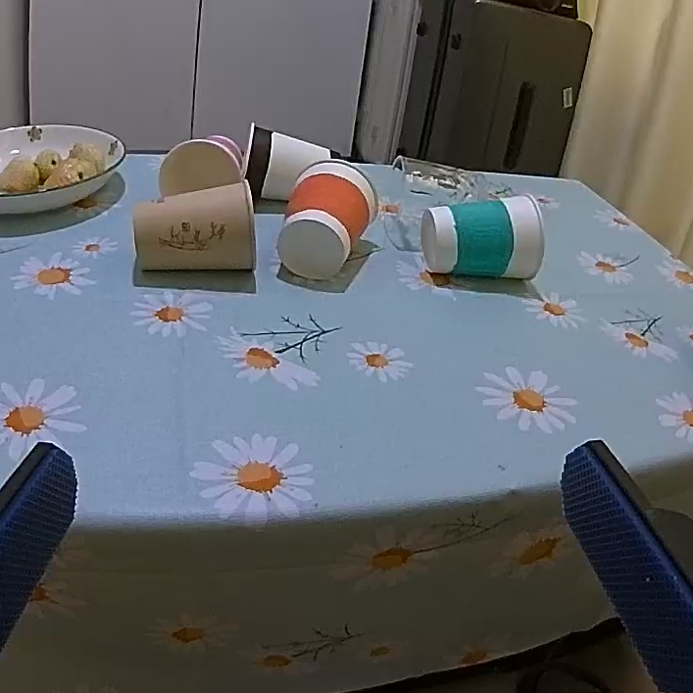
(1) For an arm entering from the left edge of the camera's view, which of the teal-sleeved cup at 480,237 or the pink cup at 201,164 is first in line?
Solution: the pink cup
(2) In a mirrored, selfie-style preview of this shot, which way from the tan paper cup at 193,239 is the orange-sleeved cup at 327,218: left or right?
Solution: left
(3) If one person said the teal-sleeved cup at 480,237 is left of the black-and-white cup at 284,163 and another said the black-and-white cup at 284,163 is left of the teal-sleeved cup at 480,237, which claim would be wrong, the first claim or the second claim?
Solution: the first claim
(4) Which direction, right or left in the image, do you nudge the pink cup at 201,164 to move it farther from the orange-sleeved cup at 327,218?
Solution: left
